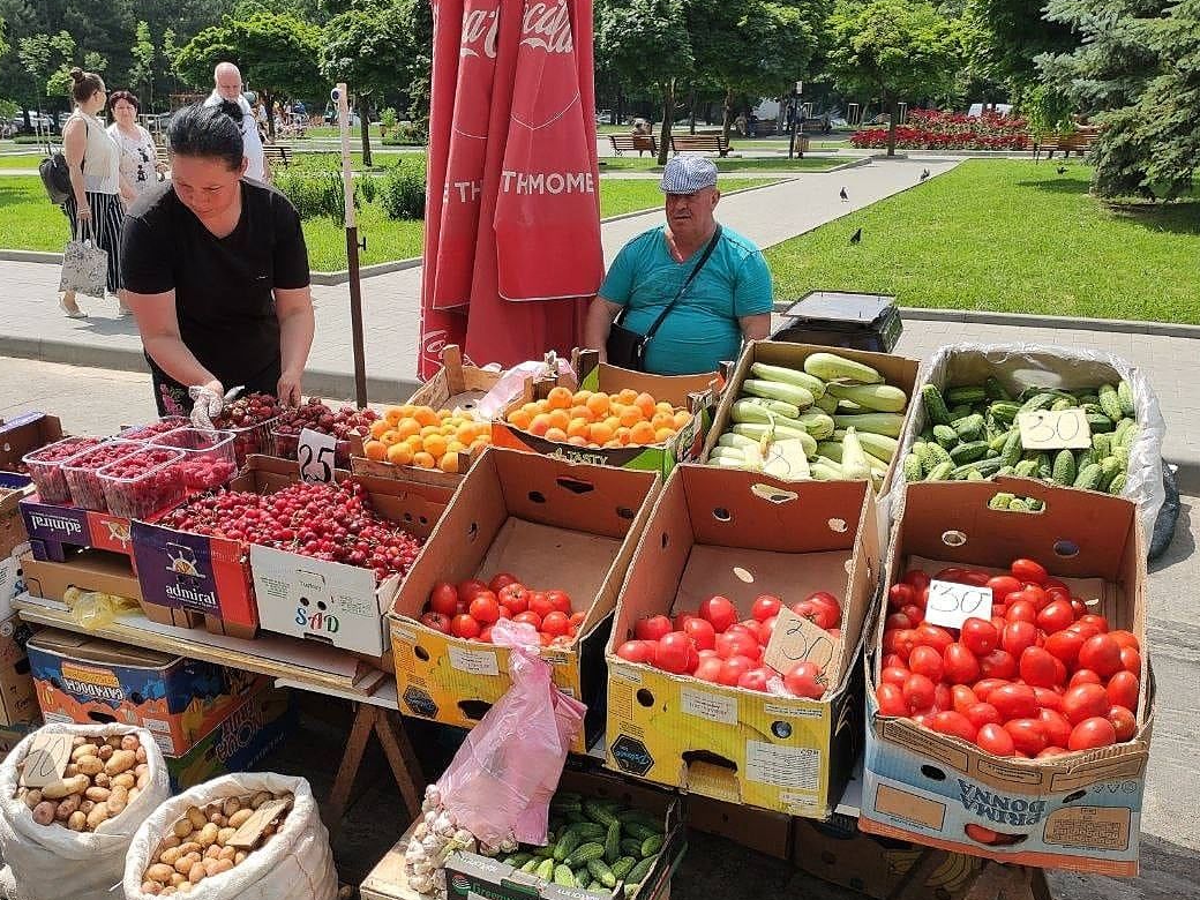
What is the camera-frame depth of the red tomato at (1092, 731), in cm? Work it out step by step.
Edges: (1069, 738), (1115, 731)
Actual span across the line of sight ≈ 10.0 cm
Span in pixels = sqrt((1115 - 1069)^2 + (738 - 731)^2) = 47 px
Focal length ≈ 1010 px
Depth = focal length * actual span / span in pixels = 1010 * 10.0 / 47 = 214.9 cm
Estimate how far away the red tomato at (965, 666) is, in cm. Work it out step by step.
Edges: (958, 643), (958, 684)
Actual span across the line of sight ≈ 10.1 cm
Span in pixels = 684 - 643 = 41 px
Depth = focal length * actual span / span in pixels = 1010 * 10.1 / 41 = 248.8 cm
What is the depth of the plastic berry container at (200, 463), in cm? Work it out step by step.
Edges: (152, 442), (234, 442)
Actual span across the line of sight ≈ 28.9 cm
Span in pixels = 234 - 152 = 82 px
Depth = focal length * actual span / span in pixels = 1010 * 28.9 / 82 = 356.0 cm
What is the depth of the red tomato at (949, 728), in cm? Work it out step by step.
Edges: (925, 716), (977, 731)
Actual span across the line of sight ≈ 12.1 cm
Span in pixels = sqrt((977 - 925)^2 + (731 - 716)^2) = 54 px
Depth = focal length * actual span / span in pixels = 1010 * 12.1 / 54 = 226.3 cm
